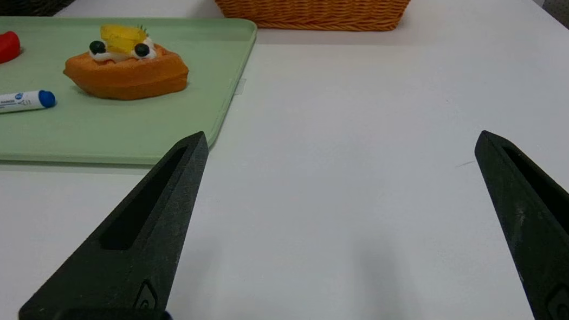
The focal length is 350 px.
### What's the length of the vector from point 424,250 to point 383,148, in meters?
I get 0.094 meters.

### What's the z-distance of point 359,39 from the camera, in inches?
Depth: 16.7 inches.

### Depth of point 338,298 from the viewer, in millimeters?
Estimated at 190 millimeters.

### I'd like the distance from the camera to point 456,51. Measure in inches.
I'd say 15.3 inches.

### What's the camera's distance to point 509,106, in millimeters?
About 309 millimeters from the camera.

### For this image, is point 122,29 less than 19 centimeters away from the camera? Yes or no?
no

